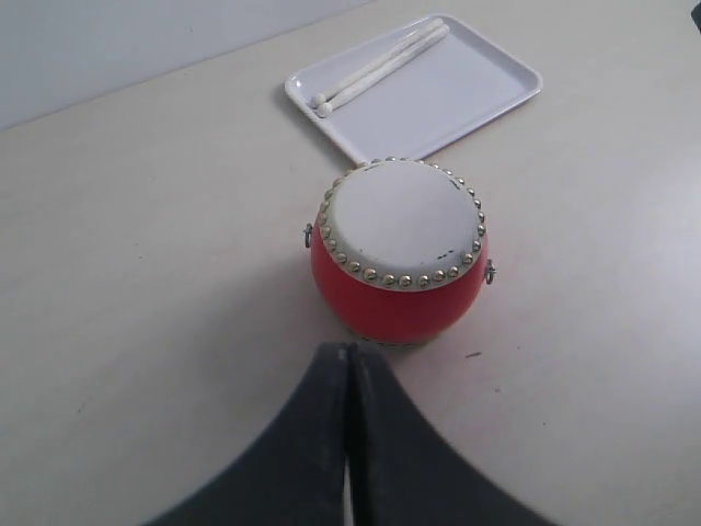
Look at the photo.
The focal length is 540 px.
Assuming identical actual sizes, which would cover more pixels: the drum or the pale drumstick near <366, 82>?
The drum

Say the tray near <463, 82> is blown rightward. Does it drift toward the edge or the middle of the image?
The edge

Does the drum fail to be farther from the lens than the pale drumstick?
Yes

